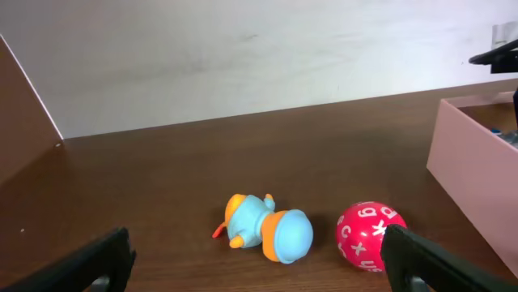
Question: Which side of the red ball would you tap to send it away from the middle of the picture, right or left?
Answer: left

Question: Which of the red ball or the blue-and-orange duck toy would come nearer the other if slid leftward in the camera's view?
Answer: the red ball

